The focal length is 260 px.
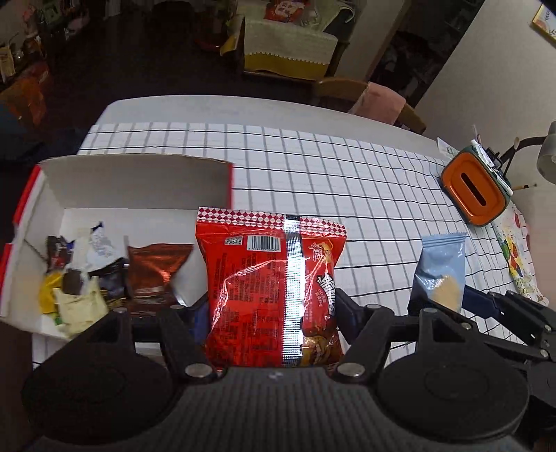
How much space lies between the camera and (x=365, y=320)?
10.0cm

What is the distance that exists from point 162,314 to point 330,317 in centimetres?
7.2

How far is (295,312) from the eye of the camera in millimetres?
109

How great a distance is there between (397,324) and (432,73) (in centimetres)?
341.9

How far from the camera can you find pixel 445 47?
203.6cm

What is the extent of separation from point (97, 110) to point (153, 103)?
1442mm

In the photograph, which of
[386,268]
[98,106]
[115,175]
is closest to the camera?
[115,175]

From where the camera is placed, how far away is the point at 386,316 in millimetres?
91

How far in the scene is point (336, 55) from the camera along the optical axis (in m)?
1.69

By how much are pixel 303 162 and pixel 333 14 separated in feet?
6.11

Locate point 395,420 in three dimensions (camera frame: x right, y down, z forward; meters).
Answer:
(0.026, 0.040, 0.040)

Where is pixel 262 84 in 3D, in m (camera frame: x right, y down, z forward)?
(-0.111, -1.197, 1.870)

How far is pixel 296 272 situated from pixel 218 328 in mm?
42

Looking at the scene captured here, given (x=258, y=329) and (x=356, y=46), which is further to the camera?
(x=356, y=46)

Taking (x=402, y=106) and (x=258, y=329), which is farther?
(x=402, y=106)

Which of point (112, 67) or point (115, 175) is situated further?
point (112, 67)

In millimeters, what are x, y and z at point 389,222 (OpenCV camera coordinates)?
(223, -19, 477)

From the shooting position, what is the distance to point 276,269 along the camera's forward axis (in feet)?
0.37

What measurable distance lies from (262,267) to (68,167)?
1.076 ft

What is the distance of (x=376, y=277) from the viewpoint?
406 millimetres

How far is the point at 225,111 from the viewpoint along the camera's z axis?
0.51 metres

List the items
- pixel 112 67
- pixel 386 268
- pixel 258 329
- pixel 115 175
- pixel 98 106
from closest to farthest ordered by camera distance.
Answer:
1. pixel 258 329
2. pixel 115 175
3. pixel 386 268
4. pixel 98 106
5. pixel 112 67

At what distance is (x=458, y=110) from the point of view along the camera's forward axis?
2.953ft
